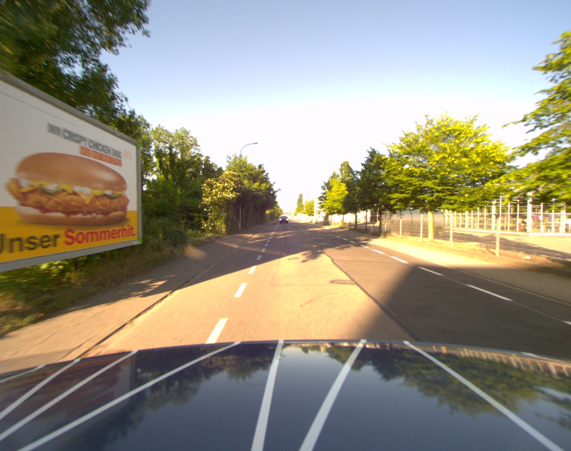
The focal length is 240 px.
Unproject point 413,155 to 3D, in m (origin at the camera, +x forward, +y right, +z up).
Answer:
(12.94, 6.80, 3.75)

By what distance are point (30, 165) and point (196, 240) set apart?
1060 centimetres

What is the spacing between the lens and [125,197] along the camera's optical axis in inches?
244

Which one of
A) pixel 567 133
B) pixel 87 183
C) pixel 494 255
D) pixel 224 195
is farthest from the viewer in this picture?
pixel 224 195

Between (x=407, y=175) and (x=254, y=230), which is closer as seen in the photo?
(x=407, y=175)

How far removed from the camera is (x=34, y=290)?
400cm

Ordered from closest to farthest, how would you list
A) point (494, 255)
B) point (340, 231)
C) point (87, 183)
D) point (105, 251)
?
point (87, 183) → point (105, 251) → point (494, 255) → point (340, 231)

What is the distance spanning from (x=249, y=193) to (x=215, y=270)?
47.1ft

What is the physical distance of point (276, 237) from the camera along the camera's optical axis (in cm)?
1812

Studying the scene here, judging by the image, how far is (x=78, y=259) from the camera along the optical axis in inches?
184

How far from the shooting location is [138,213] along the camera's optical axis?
6709mm

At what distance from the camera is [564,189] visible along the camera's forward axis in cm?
696

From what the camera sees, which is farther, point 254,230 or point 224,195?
point 254,230

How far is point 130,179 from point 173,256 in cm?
340

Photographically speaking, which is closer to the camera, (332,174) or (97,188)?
(97,188)

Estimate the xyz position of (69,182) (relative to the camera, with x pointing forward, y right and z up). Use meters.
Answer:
(4.49, -4.06, 0.81)

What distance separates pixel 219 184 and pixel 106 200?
12.3m

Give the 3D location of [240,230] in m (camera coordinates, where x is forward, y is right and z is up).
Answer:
(23.35, -4.31, -0.49)

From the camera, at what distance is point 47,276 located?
4335mm

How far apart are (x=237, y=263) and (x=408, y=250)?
912 centimetres

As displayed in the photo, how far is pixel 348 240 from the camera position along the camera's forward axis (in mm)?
17086

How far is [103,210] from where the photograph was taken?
5388 millimetres

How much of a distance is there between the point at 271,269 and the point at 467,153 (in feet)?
37.7
